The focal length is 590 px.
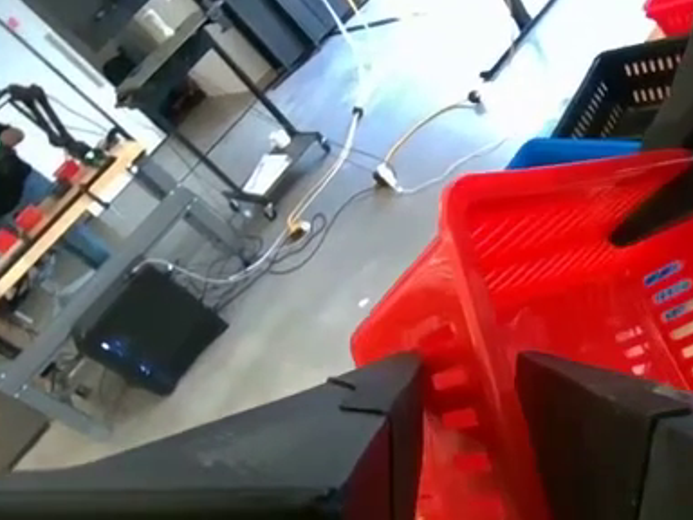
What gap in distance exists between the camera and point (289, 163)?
2820mm

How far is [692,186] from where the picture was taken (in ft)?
0.553

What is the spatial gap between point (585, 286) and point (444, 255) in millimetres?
120

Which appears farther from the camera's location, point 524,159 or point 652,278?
point 524,159

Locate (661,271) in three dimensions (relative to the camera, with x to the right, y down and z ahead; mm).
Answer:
(119, 4, 208)

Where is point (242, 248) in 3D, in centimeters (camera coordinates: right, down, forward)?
(-45.3, -4.9, 269.3)

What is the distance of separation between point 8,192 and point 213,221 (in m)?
0.773

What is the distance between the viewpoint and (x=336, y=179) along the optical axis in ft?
8.517

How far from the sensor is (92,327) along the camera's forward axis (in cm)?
200.3

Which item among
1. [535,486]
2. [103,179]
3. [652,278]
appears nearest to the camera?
[535,486]

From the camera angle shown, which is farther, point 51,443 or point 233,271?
point 233,271

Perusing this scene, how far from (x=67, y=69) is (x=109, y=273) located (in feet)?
4.694

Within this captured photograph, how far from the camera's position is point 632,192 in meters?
0.172

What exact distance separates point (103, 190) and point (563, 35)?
1.779 m

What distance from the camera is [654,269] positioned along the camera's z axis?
20.9cm

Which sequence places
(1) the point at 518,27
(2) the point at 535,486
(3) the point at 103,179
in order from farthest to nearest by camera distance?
(1) the point at 518,27 > (3) the point at 103,179 > (2) the point at 535,486

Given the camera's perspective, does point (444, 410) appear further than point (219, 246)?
No

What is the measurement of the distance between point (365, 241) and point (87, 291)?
3.178ft

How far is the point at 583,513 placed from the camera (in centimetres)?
7.7

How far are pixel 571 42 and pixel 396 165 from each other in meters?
0.804

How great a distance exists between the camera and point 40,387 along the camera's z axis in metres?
2.054

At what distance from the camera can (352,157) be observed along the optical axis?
2.640 meters

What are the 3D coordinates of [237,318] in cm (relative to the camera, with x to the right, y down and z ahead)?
(-41.8, 23.2, 234.7)
